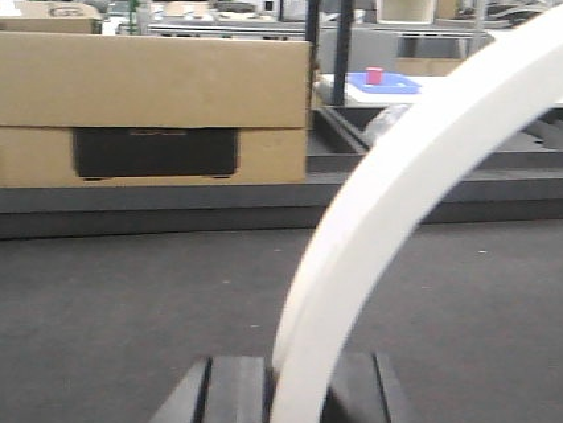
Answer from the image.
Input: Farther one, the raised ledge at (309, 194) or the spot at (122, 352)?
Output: The raised ledge at (309, 194).
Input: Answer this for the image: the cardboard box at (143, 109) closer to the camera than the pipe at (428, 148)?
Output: No.
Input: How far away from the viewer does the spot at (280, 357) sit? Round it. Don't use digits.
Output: Four inches.
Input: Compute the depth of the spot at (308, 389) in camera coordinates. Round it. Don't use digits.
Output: Three inches.
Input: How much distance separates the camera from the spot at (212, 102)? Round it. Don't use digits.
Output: Thirty-eight inches.
